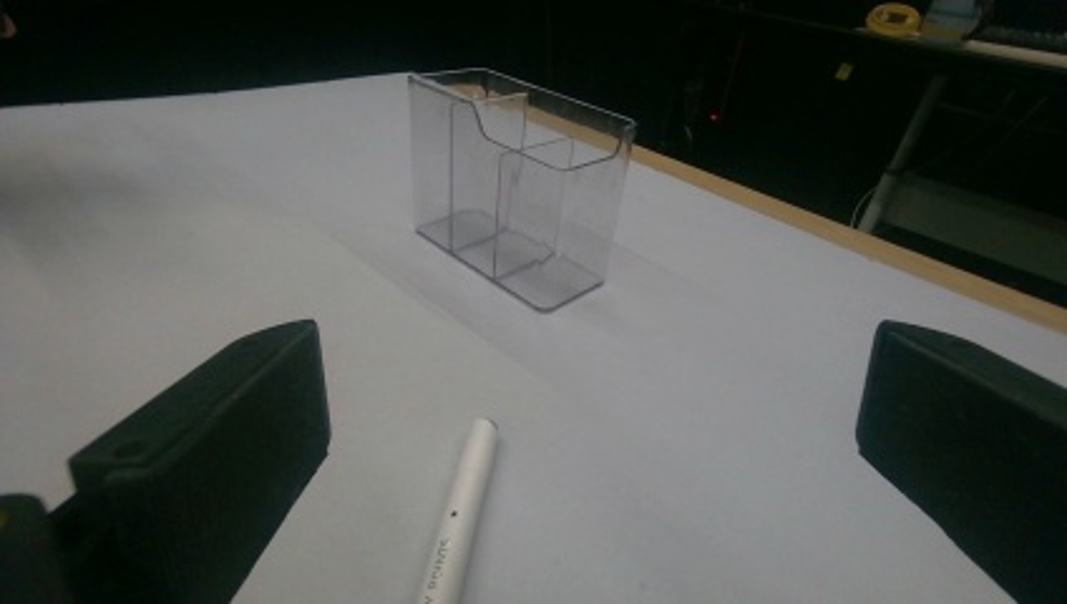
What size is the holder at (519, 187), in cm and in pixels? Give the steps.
True span ≈ 12.1 cm
Edges: (487, 277), (526, 85)
Span in pixels = √((526 − 487)² + (277 − 85)²) = 196 px
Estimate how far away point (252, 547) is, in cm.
6.8
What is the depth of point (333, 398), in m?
0.240
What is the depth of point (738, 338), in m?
0.313
